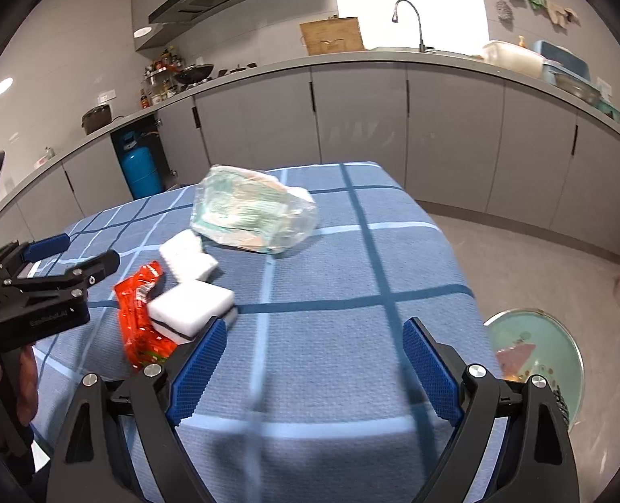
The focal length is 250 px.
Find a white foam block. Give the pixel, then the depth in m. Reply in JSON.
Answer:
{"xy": [192, 308], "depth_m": 0.166}

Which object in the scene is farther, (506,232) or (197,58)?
(197,58)

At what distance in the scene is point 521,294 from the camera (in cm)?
68.7

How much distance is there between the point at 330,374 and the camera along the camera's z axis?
0.506 feet

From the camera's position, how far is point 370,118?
0.95 meters

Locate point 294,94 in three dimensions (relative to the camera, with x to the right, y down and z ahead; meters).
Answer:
(-0.075, -0.744, 1.008)

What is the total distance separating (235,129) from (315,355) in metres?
1.41

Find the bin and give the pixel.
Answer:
(553, 344)

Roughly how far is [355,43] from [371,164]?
1177mm

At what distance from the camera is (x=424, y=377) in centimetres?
8.4

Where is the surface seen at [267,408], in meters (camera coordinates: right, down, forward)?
(-0.028, 0.102, 0.137)

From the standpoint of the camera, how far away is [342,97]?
0.94 metres

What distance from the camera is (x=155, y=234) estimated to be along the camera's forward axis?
1.078 feet

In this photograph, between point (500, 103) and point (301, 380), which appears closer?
point (301, 380)

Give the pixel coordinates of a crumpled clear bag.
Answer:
(252,211)

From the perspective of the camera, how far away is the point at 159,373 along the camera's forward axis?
65 mm

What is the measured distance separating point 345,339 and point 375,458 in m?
0.09

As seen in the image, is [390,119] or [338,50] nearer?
[390,119]

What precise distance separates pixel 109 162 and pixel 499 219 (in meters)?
2.29

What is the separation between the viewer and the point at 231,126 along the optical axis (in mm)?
1251
